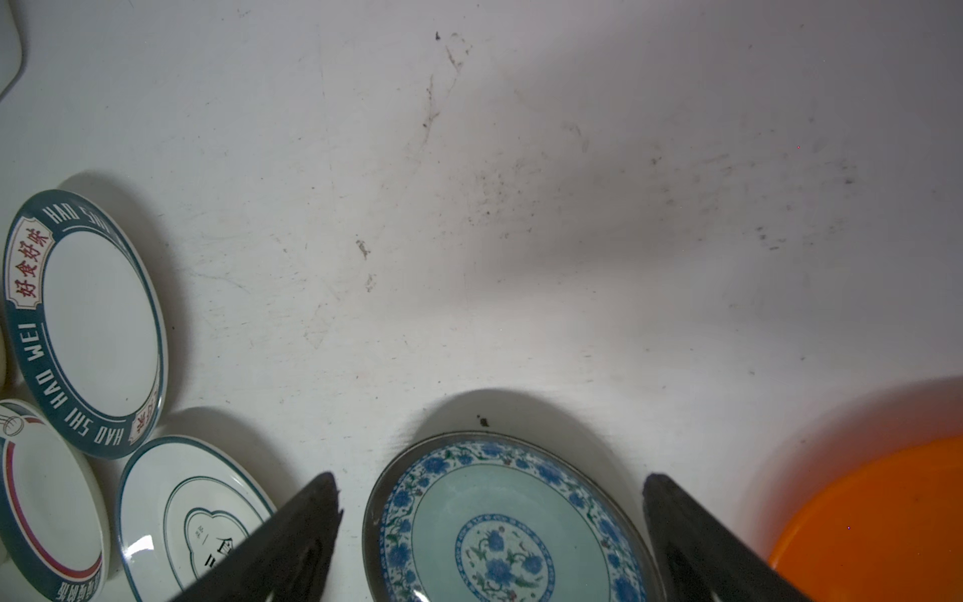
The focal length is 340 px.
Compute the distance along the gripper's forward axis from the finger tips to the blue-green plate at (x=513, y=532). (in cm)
Close to 4.4 centimetres.

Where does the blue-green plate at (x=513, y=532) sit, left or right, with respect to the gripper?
Easy: right.

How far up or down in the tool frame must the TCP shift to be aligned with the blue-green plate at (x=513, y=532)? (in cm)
It's 9.1 centimetres down in the gripper's frame.

